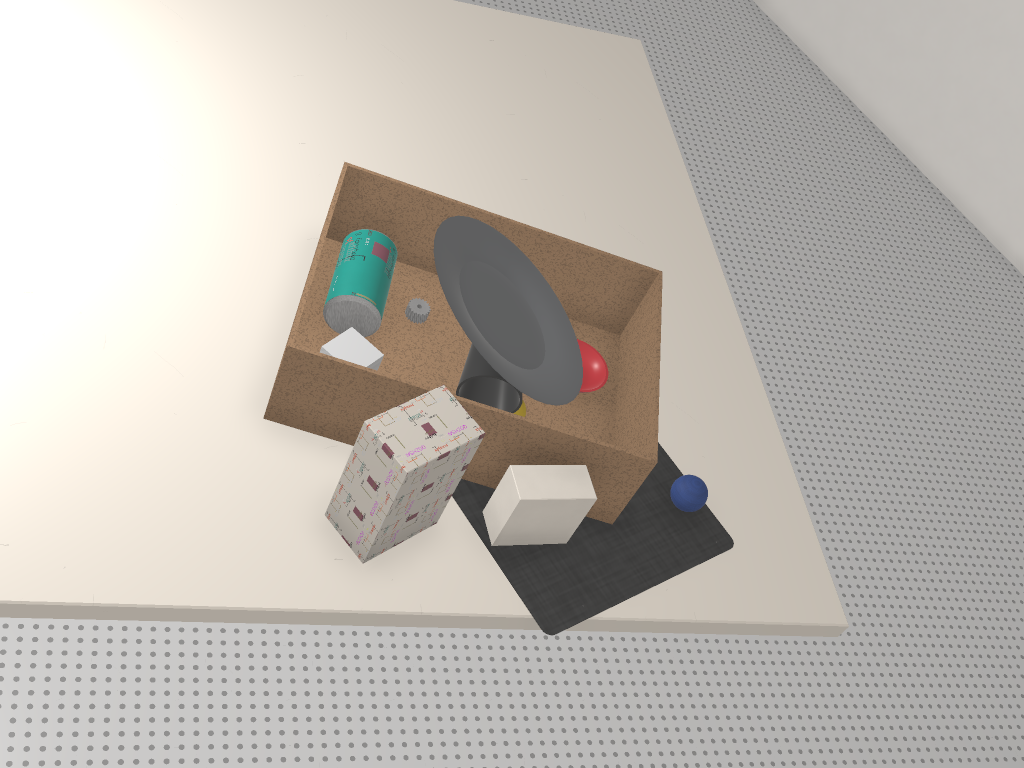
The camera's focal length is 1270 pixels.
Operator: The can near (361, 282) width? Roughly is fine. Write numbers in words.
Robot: six centimetres
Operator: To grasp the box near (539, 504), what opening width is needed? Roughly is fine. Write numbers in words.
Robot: eleven centimetres
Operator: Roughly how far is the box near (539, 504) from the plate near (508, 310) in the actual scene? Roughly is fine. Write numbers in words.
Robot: twenty-four centimetres
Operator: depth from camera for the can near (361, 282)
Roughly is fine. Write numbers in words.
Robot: one hundred forty-two centimetres
